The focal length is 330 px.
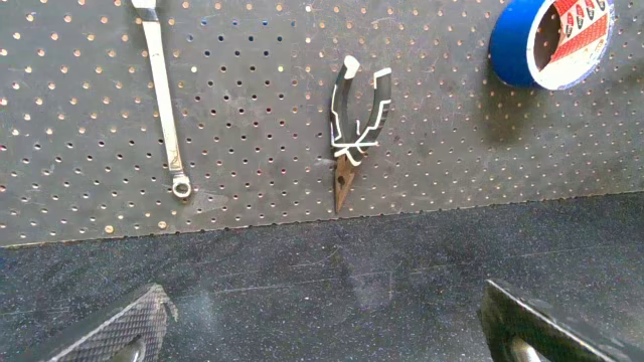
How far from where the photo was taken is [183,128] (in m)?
0.308

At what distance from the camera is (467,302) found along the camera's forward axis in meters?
0.287

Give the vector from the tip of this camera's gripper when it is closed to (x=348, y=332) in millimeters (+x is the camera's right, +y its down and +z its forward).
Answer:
(26, 83, 161)

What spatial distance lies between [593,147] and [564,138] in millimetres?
50

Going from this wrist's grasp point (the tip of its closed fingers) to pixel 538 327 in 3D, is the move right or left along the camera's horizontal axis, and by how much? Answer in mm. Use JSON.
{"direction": "right", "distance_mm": 53}

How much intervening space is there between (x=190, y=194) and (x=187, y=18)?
0.166 meters

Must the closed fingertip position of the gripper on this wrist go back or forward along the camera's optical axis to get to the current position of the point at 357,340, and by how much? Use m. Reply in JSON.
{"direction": "forward", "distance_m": 0.155}

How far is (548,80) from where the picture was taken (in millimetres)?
318

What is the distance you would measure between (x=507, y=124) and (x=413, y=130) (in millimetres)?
115

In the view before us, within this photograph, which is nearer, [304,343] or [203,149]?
[304,343]

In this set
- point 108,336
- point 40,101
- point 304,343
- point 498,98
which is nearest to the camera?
point 108,336

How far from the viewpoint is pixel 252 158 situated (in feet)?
1.098

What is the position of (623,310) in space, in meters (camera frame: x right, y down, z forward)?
(0.270, 0.112, 0.284)

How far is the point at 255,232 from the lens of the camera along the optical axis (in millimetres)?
360

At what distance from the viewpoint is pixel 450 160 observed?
38.1 cm

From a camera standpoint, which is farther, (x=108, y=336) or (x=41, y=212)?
(x=41, y=212)

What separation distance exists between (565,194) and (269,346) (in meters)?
0.427

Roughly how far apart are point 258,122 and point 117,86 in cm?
12.5

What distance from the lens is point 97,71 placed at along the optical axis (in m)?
0.274

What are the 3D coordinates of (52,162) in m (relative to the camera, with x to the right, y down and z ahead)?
(-0.243, -0.018, 0.299)

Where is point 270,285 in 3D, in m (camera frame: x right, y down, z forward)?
(-0.041, 0.093, 0.296)

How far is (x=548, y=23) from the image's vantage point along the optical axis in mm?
330

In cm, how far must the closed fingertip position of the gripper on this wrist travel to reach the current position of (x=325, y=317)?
18.9

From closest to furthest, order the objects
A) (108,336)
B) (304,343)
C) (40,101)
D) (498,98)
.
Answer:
(108,336), (304,343), (40,101), (498,98)

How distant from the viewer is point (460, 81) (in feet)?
1.123

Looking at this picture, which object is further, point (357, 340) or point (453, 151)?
point (453, 151)

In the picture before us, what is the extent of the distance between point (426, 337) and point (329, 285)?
0.296 ft
